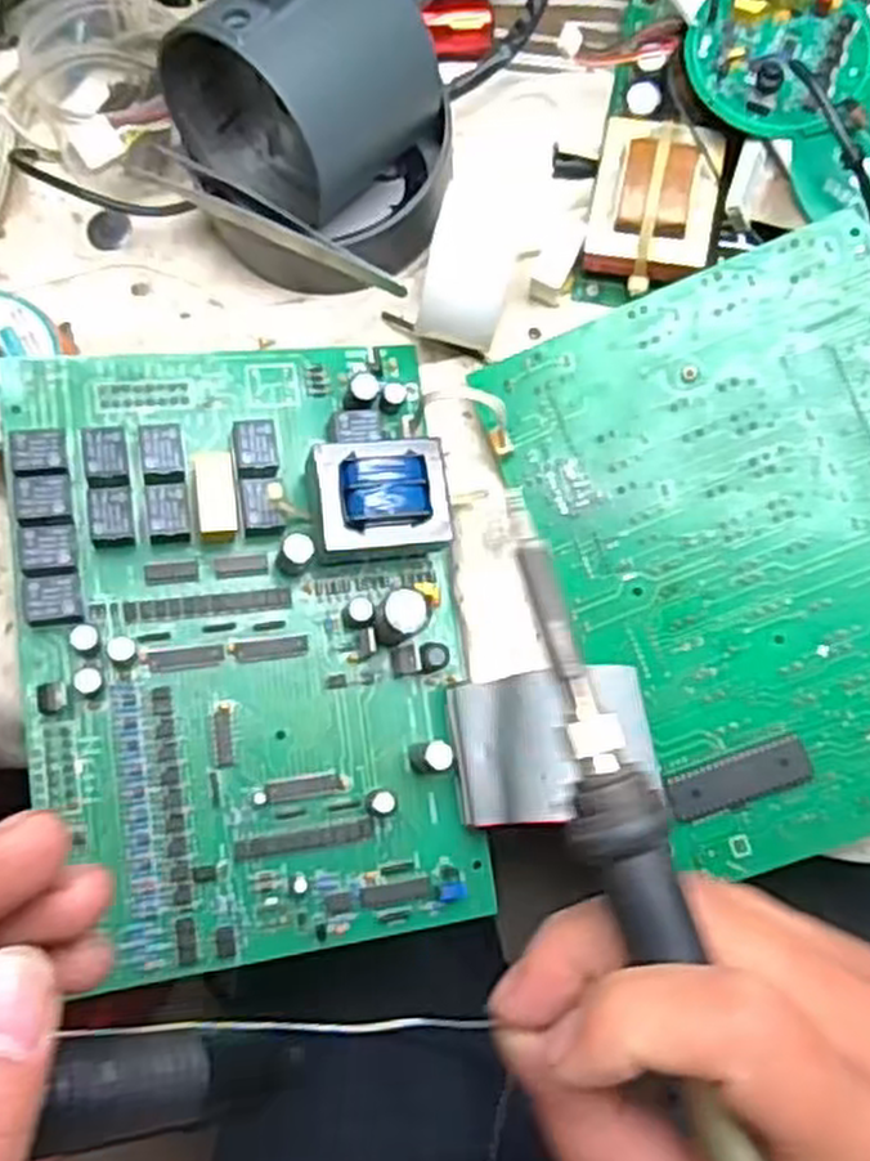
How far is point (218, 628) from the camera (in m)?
0.344
